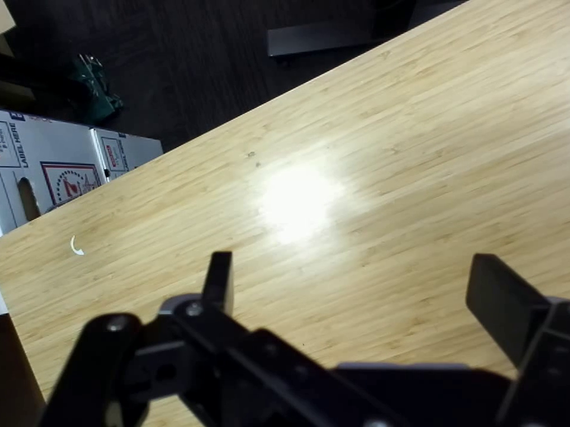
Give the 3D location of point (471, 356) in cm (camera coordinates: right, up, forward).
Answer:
(19.3, -14.9, 45.7)

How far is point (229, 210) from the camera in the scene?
1.632ft

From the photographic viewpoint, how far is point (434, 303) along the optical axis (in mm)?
461

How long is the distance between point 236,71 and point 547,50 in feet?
3.052

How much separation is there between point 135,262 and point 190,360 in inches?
17.29

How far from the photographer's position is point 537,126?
16.85 inches

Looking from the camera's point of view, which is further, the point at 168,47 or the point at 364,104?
the point at 168,47

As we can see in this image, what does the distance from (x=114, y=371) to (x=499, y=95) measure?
446 millimetres

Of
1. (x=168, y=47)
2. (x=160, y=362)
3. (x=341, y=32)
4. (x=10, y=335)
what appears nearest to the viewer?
(x=160, y=362)

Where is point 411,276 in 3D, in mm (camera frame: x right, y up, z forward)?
(133, -67, 463)

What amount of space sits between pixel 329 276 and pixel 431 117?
0.646ft

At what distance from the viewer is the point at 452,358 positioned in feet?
1.511

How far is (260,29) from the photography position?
1207mm

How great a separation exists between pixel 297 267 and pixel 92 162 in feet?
2.123

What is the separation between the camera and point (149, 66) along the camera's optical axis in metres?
1.276

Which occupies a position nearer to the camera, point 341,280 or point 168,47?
point 341,280

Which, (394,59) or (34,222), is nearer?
(394,59)

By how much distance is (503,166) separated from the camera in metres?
0.439

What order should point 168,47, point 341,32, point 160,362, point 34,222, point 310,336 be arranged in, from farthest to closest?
point 168,47
point 341,32
point 34,222
point 310,336
point 160,362

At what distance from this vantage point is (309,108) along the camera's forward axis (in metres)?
0.473

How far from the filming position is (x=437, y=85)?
17.48 inches

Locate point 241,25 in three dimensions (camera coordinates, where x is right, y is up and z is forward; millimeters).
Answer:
(-120, 526, 1215)

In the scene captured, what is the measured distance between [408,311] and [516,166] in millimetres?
182
